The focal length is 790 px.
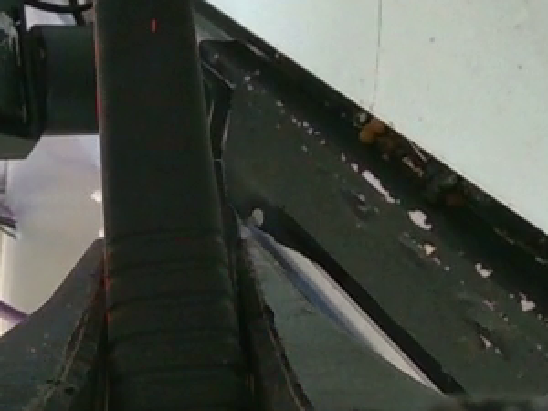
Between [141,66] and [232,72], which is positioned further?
[232,72]

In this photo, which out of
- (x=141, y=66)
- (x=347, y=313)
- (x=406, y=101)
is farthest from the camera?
(x=347, y=313)

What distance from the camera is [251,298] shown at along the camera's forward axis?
4.49 inches

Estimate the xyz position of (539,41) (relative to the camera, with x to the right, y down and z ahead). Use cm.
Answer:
(7.4, -4.6, 22.8)

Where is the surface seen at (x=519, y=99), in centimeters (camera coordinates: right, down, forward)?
(7.0, -3.1, 23.5)

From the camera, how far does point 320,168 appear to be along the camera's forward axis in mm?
317

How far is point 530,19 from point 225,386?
0.169m

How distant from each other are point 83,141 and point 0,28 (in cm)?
19.2

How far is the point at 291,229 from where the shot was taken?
0.339 m

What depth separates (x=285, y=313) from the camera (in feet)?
0.353

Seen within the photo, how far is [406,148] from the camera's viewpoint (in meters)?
0.291

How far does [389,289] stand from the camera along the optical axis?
0.288 m

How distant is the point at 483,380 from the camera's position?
0.829 feet

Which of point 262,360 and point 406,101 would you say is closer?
point 262,360

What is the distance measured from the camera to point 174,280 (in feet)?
0.346

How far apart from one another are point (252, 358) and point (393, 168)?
0.641ft

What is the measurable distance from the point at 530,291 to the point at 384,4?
0.111 m

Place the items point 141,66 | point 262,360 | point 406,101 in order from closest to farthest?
1. point 262,360
2. point 141,66
3. point 406,101

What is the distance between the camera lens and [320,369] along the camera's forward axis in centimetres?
8.9

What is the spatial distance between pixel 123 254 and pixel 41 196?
59.8 centimetres

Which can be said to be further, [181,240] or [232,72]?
[232,72]

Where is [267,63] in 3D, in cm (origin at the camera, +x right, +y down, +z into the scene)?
(-0.4, -6.5, 35.9)

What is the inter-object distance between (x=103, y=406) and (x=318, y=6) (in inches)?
9.26
